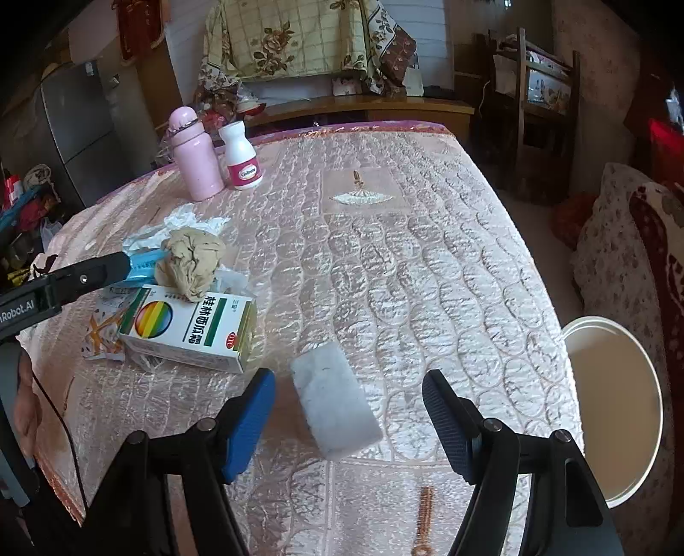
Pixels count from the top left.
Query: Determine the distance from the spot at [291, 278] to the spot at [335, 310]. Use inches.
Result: It's about 2.2 inches.
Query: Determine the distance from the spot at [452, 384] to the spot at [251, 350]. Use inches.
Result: It's about 5.6 inches.
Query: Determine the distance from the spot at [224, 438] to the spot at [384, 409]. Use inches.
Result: It's about 4.1 inches.
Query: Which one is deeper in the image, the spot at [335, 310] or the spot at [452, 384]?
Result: The spot at [335, 310] is the more distant one.
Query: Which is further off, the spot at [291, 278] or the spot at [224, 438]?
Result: The spot at [291, 278] lies farther out.
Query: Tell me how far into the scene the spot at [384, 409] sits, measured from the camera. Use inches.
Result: The camera is 5.9 inches from the spot at [384, 409].
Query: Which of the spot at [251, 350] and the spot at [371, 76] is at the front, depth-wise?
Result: The spot at [251, 350] is nearer the lens.
